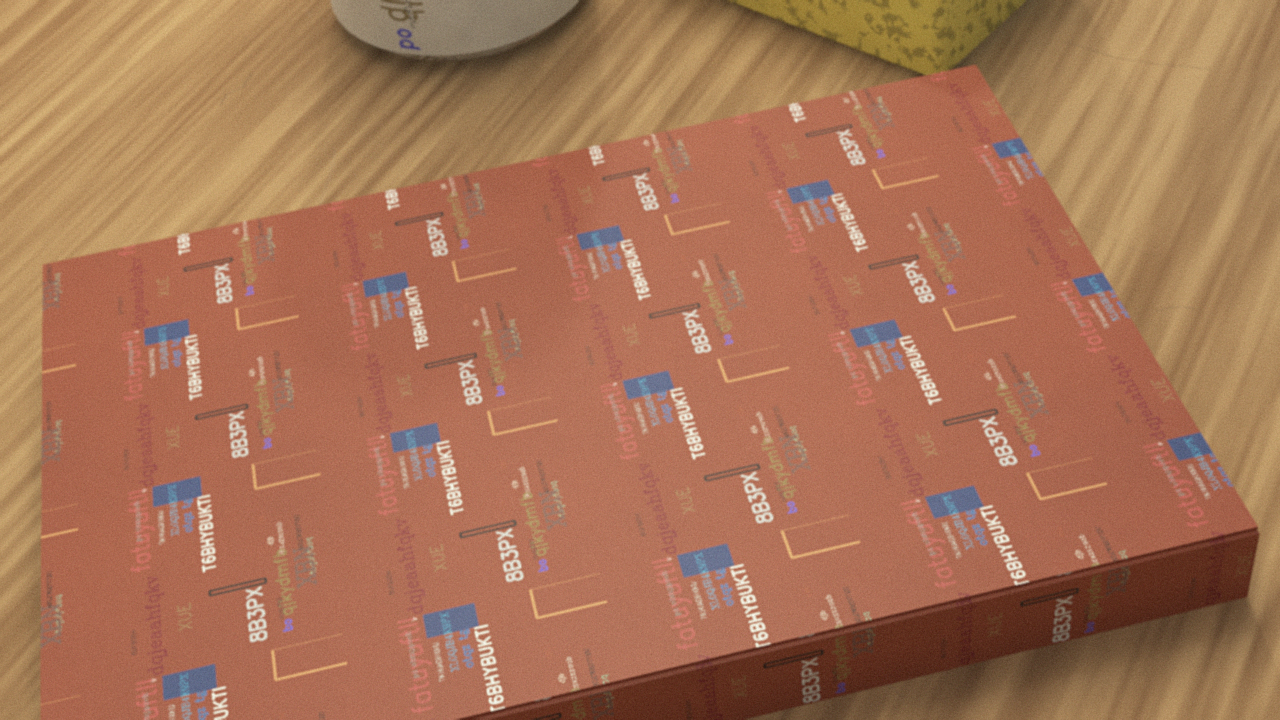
depth of the surface at (998, 608)
Answer in inches.

From the lens, the surface at (998, 608) is about 14.8 inches away.

depth of the surface at (272, 266)
Answer in inches.

From the lens, the surface at (272, 266) is about 18.2 inches away.

depth of the surface at (993, 405)
Answer in inches.

From the lens, the surface at (993, 405) is about 16.1 inches away.

depth of the surface at (281, 445)
Answer in inches.

From the lens, the surface at (281, 445) is about 16.5 inches away.

depth of the surface at (959, 85)
Answer in inches.

From the lens, the surface at (959, 85) is about 19.2 inches away.

depth of the surface at (771, 573)
Answer in inches.

From the lens, the surface at (771, 573) is about 15.0 inches away.

